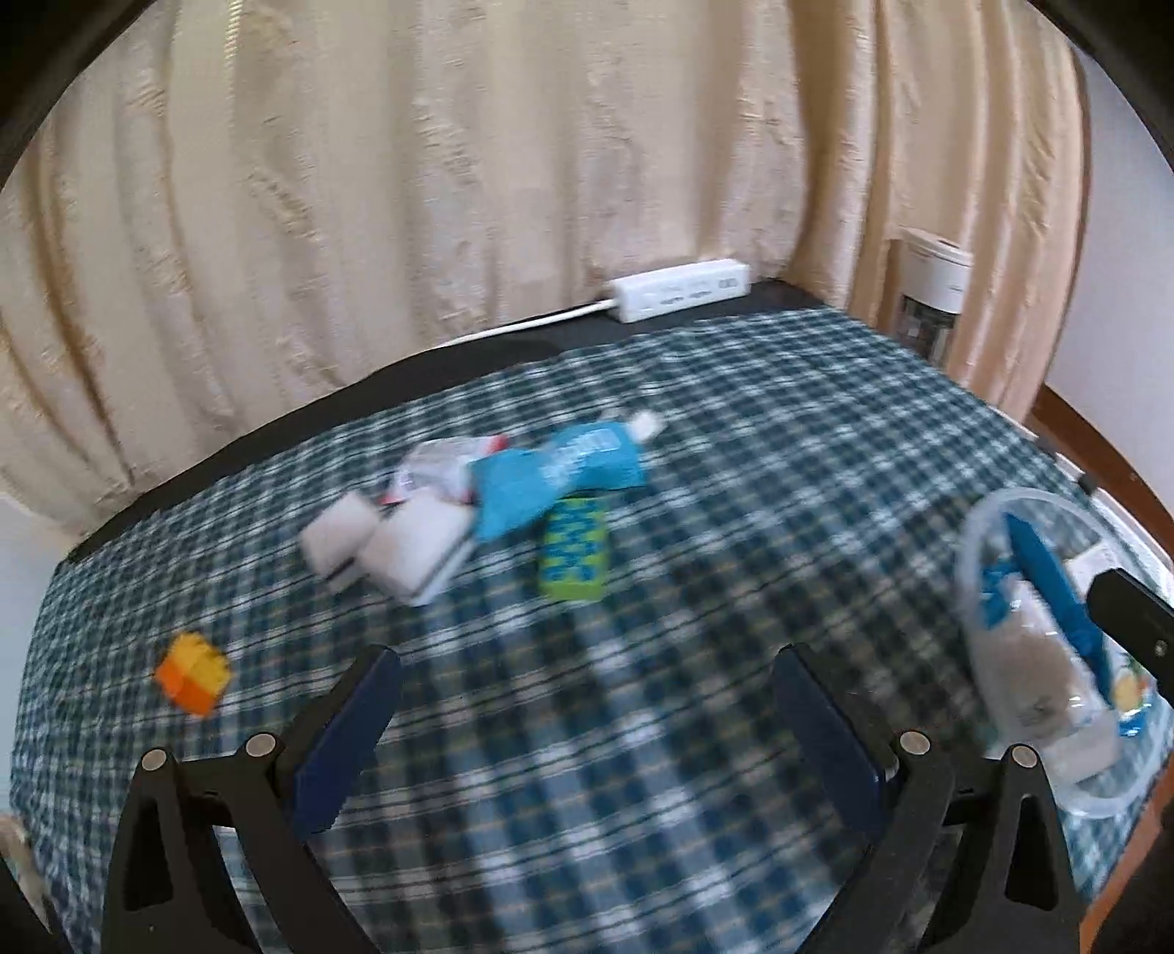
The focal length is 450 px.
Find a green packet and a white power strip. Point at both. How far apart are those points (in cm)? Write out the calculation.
Green packet: pixel (577, 547), depth ≈ 23.6 cm
White power strip: pixel (683, 288), depth ≈ 45.6 cm
Difference in the image plane ≈ 29.4 cm
Depth difference = 45.6 - 23.6 = 22.0 cm
Straight-line distance = √(difference in the image plane² + depth difference²) = √(29.4² + 22.0²) = 36.7 cm
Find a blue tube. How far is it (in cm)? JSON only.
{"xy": [558, 478], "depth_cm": 24.4}
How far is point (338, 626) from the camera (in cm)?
22.9
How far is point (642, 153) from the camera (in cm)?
35.2
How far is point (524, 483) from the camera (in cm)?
23.9
